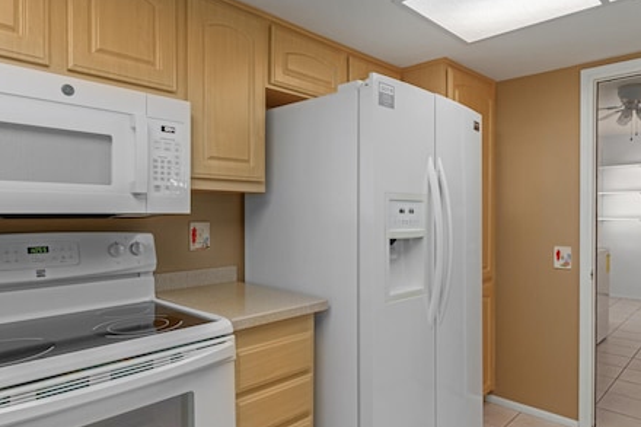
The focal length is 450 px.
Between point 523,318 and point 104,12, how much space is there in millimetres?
2833

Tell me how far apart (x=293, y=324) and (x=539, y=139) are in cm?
208

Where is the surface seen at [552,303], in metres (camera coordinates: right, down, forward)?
(1.49, 0.58, 2.76)

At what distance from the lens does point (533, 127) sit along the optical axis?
2.84 meters

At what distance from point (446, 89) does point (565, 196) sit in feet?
3.31

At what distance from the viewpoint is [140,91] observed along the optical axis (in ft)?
5.52

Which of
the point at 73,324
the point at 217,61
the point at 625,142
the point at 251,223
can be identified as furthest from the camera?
the point at 625,142

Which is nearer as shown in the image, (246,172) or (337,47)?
(246,172)

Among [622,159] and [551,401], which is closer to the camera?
[551,401]

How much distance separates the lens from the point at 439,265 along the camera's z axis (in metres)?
2.00

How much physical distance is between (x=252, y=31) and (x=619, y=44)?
1943mm

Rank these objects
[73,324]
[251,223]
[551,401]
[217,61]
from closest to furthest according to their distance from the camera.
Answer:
[73,324], [217,61], [251,223], [551,401]

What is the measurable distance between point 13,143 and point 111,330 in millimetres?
626

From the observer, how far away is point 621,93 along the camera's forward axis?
3361 millimetres

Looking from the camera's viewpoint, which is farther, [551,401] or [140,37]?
[551,401]

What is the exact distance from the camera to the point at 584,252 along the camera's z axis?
2607 mm

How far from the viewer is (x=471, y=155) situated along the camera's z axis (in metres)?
2.27

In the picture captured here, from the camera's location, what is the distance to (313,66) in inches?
89.6

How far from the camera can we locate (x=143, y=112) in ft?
5.23

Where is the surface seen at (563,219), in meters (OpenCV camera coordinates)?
(1.53, 0.04, 2.71)

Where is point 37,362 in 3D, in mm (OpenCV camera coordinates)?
(-697, 367, 1157)

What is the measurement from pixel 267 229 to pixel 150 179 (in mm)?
676

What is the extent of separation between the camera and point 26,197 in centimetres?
137
